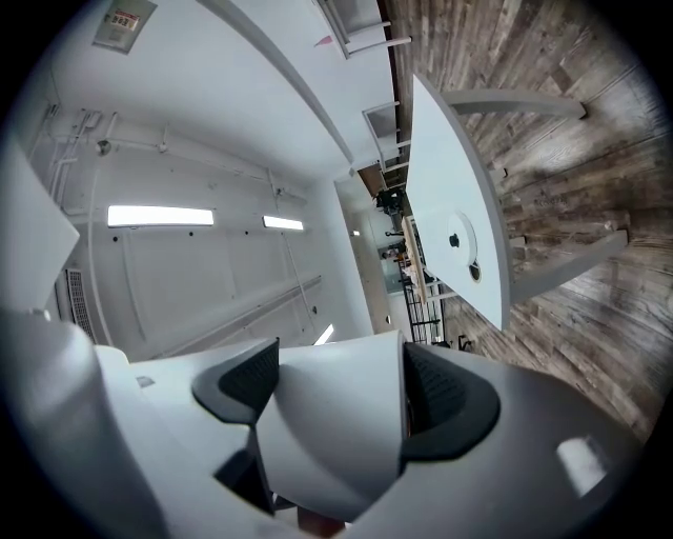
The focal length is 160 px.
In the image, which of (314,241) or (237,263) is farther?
(314,241)

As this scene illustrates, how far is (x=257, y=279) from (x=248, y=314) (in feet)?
2.288

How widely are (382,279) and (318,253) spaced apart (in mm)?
2385

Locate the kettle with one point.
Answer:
(325,441)

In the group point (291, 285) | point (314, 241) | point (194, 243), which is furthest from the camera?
point (314, 241)

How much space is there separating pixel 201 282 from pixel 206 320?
51.0 centimetres

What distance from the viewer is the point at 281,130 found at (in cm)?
203.5

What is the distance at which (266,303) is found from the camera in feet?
8.534

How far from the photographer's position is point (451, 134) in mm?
212

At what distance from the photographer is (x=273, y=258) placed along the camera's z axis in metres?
3.189

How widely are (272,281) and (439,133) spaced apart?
323.9 centimetres

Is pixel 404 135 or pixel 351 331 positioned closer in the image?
pixel 404 135

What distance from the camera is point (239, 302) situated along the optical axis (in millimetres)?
2235

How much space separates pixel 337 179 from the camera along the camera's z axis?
4007mm

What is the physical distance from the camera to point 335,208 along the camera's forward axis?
420.1 centimetres

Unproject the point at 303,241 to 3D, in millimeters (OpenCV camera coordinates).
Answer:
(-963, -651, 4253)

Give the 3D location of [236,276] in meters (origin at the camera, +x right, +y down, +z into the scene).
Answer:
(-1.640, 0.173, 2.290)

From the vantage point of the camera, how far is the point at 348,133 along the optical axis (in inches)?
103.94
